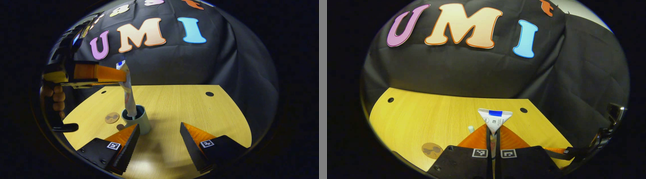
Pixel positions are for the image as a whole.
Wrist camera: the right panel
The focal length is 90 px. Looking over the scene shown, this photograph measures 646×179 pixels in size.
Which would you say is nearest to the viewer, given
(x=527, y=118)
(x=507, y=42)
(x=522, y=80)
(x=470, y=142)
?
(x=470, y=142)

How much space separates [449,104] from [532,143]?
1.532ft

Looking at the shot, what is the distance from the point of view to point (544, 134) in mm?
358

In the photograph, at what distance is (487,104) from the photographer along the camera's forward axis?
20.47 inches

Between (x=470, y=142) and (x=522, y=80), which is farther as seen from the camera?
(x=522, y=80)

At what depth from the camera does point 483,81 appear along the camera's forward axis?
51.4 cm

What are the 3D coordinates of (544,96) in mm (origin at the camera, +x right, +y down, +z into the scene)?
(446, 59, 606)

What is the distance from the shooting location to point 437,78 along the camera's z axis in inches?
17.23

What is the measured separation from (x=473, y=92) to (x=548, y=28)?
708mm

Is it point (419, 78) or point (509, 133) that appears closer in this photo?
point (509, 133)

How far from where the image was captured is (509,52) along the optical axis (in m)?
0.437

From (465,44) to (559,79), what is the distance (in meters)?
0.677

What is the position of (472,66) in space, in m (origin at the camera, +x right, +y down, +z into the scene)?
(-0.070, -0.131, 0.449)

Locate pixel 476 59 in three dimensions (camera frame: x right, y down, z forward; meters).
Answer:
(-0.051, -0.172, 0.428)

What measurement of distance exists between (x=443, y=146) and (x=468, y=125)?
6.29 inches

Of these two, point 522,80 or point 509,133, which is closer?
point 509,133

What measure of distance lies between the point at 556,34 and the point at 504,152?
786 mm

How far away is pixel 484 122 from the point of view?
15.64 inches

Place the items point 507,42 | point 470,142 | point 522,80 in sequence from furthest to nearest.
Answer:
point 522,80 > point 507,42 > point 470,142

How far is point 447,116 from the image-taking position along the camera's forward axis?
37.6 centimetres

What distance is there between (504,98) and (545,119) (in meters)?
0.337

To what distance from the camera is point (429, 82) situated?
442 mm

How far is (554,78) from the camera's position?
550mm
